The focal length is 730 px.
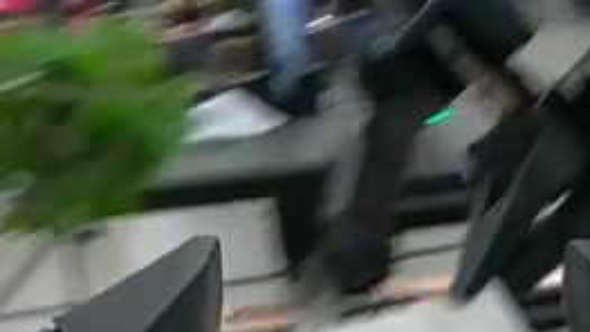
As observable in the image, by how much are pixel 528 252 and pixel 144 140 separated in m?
0.373

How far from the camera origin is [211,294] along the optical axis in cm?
9.6

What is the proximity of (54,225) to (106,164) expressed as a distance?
0.211ft

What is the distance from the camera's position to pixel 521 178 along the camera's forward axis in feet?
0.893

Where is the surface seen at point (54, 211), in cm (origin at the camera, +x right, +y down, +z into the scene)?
(-18.8, 3.6, 58.0)

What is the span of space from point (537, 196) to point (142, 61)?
1.285ft

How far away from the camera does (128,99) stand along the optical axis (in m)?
0.570

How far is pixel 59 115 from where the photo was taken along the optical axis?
56.1cm

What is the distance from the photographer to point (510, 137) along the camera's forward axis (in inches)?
11.25

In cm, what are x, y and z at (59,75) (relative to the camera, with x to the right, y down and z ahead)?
(-17.9, -7.0, 56.2)

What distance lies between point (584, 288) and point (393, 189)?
0.602 m

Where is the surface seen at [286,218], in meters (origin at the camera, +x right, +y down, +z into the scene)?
(-0.013, 0.083, 1.168)

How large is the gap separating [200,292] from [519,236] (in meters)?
0.201

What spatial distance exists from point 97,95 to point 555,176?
15.27 inches

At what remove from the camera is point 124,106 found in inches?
22.32

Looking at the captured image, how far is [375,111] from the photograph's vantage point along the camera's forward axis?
24.22 inches

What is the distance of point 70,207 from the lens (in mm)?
581

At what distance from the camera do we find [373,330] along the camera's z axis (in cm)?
25.9
